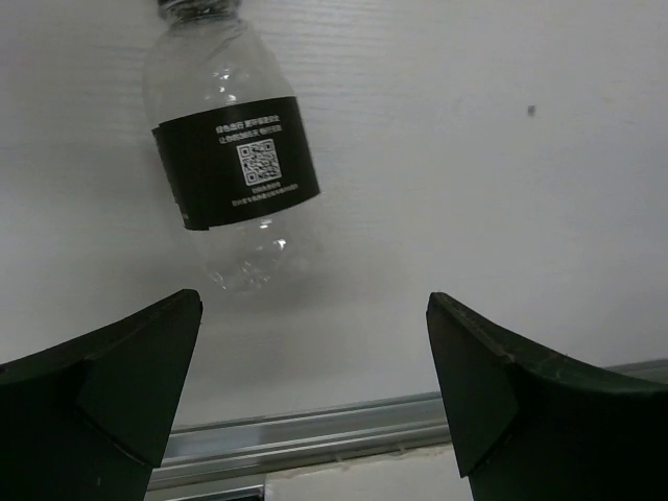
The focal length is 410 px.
Q: Along the viewing direction, how far away is the white QR code at pixel (x=258, y=164) (m)?
A: About 0.154 m.
Q: Is distance camera to point (x=179, y=299) smaller than 0.21 m?
A: yep
Q: I need to know which is nearer the camera, point (x=318, y=435) or the black label at pixel (x=198, y=172).
A: The black label at pixel (x=198, y=172) is closer to the camera.
Q: what depth is the bottle at pixel (x=224, y=104) at
Give it in m.
A: 0.148 m.
Q: How far does point (x=370, y=377) lie from the point of view of this shot (m)?
A: 0.285 m from the camera.
